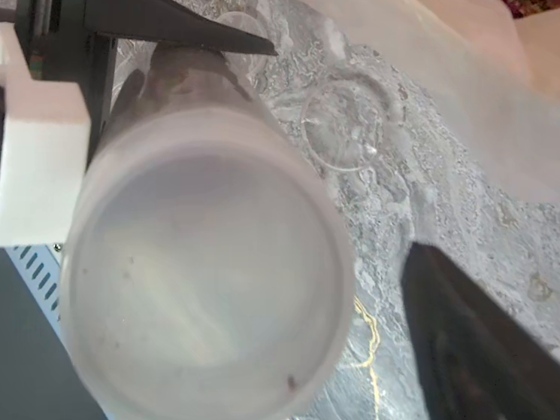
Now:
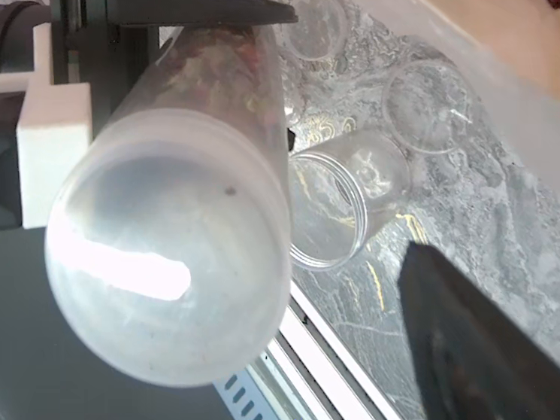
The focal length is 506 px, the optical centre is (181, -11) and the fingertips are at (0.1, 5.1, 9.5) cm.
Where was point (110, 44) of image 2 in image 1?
[84, 51]
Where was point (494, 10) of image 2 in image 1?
[477, 10]
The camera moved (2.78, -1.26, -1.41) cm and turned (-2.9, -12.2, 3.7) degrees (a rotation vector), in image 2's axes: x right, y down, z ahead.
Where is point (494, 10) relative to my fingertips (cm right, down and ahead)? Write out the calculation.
Same point in image 1: (477, 10)
Lens distortion: small
With the camera's turn undone = (477, 10) rotated by (2.9, 12.2, -3.7) degrees = (645, -41)
Parallax in x = 645 - 494 = 151 px
Pixels from centre = 645 - 181 = 464 px
Depth = (focal length * move right - pixels from centre * move ahead) / parallax = (506 * 2.78 - 464 * (-1.41)) / 151 = (1406.68 - (-654.24)) / 151 = 2060.92 / 151 = 13.6 cm
Right of the camera = (x - centre x) * depth / focal length = (494 - 181) * 13.6 / 506 = 8.4 cm
Down from the camera = (y - centre y) * depth / focal length = (10 - (-11)) * 13.6 / 506 = 0.6 cm
Offset = (right, down, depth) - fingertips = (8.4, 0.6, 13.6) - (0.1, 5.1, 9.5) = (8.3, -4.5, 4.1) cm
Would the fingertips close on that exact spot? no
